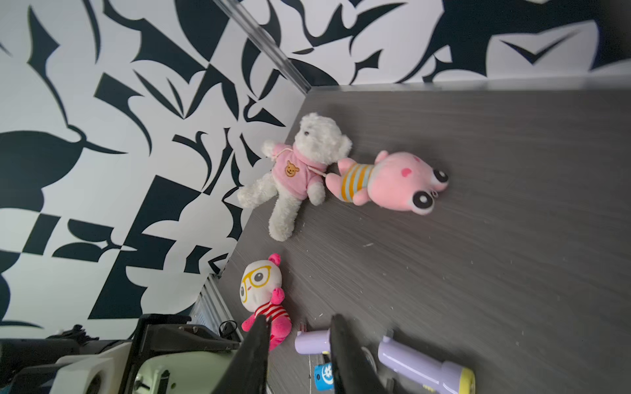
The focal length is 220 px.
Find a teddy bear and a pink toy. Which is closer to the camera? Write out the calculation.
Teddy bear: at (320, 145), depth ≈ 51.9 cm
Pink toy: at (402, 184), depth ≈ 35.7 cm
Compare the depths: 35.7 < 51.9
Closer to the camera: pink toy
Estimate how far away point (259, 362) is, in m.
0.08
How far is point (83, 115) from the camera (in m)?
0.49
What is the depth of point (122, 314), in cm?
67.6
